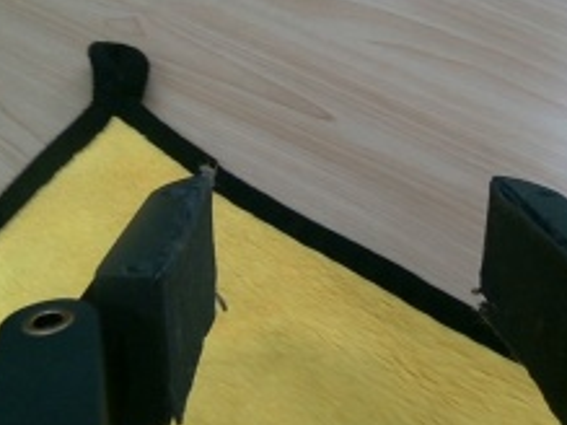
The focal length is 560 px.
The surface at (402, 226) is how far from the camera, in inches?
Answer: About 7.3 in
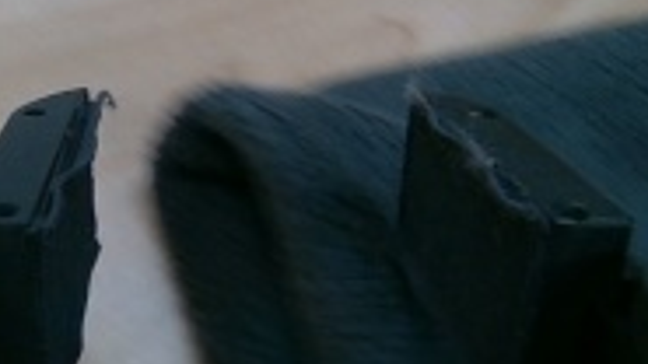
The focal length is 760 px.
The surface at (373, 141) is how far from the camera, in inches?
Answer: About 5.4 in
